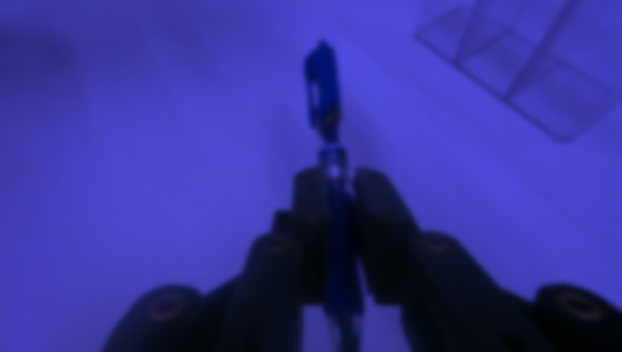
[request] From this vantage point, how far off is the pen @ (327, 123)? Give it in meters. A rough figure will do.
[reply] 0.11m.
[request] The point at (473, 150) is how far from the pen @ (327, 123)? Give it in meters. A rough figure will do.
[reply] 0.12m.
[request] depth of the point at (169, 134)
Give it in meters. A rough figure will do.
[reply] 0.21m.
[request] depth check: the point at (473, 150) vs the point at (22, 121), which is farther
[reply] The point at (22, 121).
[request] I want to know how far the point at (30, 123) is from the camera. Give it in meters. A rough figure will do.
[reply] 0.22m.
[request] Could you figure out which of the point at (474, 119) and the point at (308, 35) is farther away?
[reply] The point at (308, 35).
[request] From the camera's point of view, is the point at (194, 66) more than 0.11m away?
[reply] Yes.
